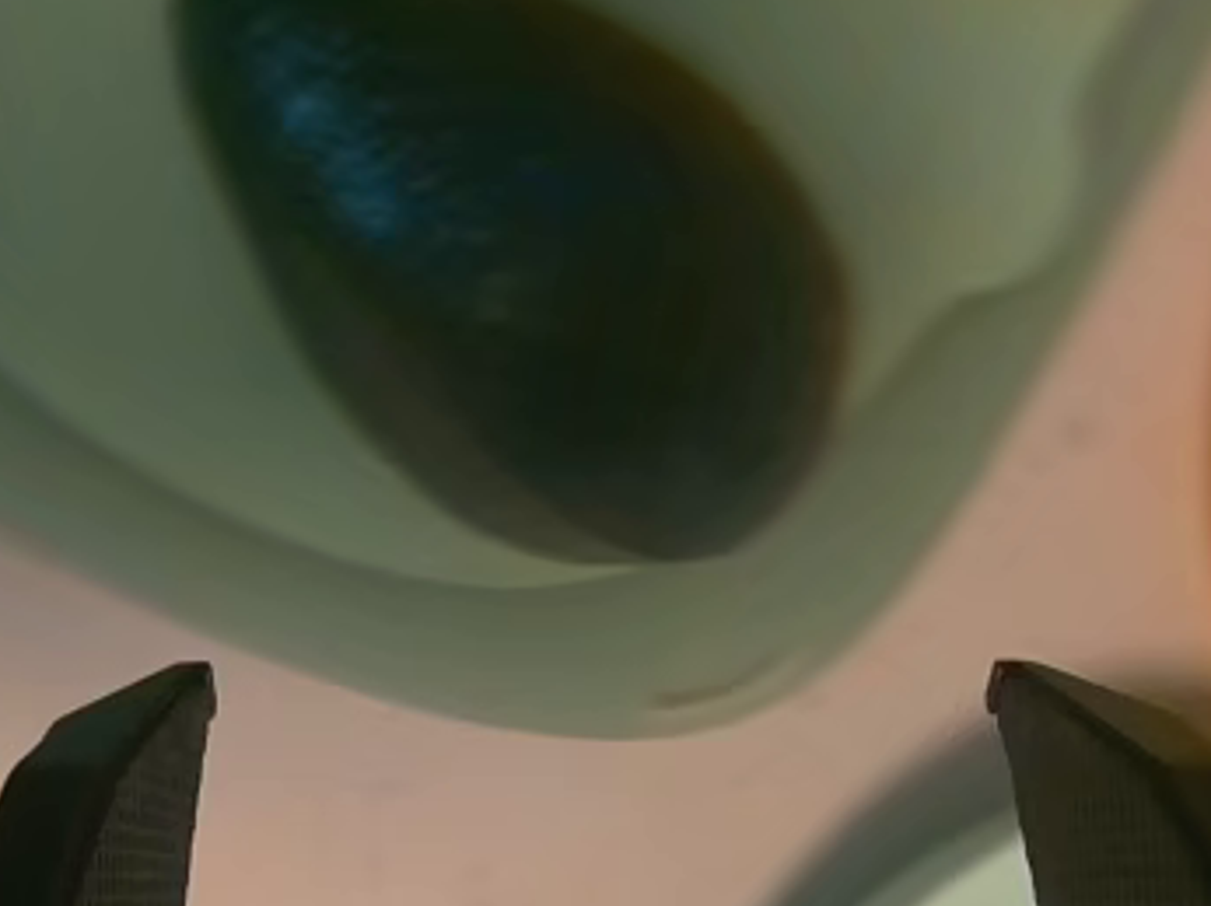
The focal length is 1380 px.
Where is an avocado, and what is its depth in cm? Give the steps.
Position in the image: (509, 215)
Opposite edges: (336, 401), (626, 28)
Apparent size = sqrt((626 - 336)^2 + (401 - 28)^2) = 472 px
Physical size: about 6.6 cm
Depth = focal length * physical size / apparent size = 1380 * 6.6 / 472 = 19.3 cm
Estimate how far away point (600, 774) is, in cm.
22.9
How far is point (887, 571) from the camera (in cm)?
23.4
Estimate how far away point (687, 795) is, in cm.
23.5
